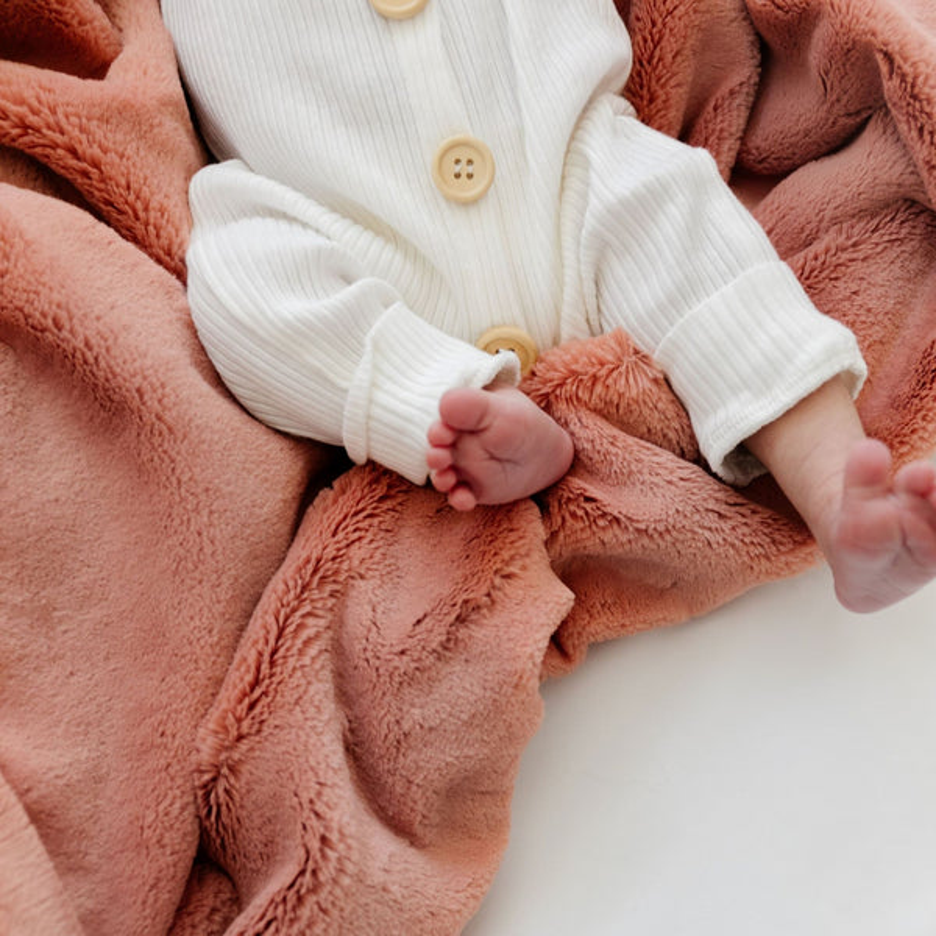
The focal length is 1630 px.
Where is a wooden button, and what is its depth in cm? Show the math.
Position in the image: (464, 169)
Endpoints: (460, 136), (465, 202)
Apparent size = √((465 - 460)² + (202 - 136)²) = 66 px
Actual size ≈ 2.5 cm
Depth = focal length × actual size / apparent size = 1630 × 2.5 / 66 = 61.7 cm
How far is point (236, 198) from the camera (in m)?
0.629
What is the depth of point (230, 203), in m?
0.631
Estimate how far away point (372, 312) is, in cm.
59.0
